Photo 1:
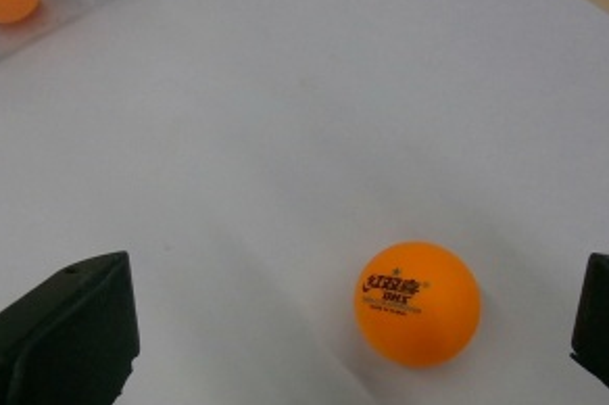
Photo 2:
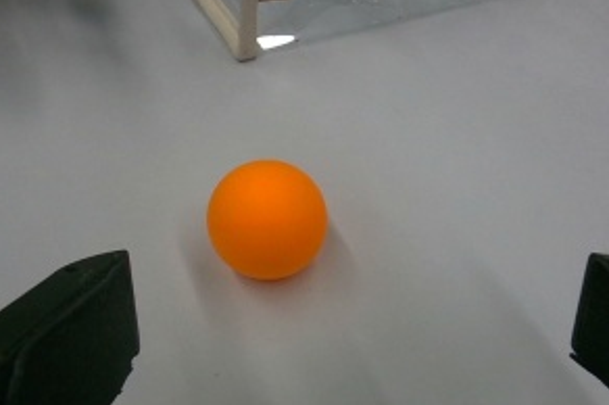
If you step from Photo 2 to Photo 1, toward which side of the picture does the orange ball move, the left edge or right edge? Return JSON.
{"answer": "right edge"}
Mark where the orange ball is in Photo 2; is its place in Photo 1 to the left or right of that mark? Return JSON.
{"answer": "right"}
